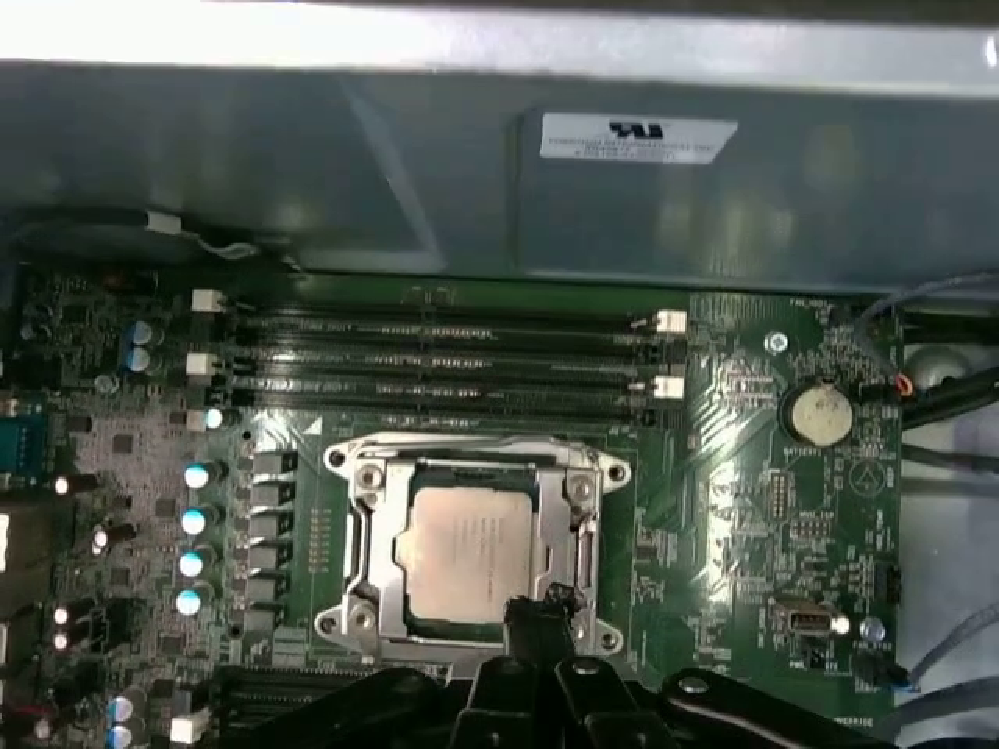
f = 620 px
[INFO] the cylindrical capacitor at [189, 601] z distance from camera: 201 millimetres
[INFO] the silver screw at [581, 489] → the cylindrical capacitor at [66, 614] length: 172 millimetres
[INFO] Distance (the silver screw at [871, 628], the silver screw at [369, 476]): 174 millimetres
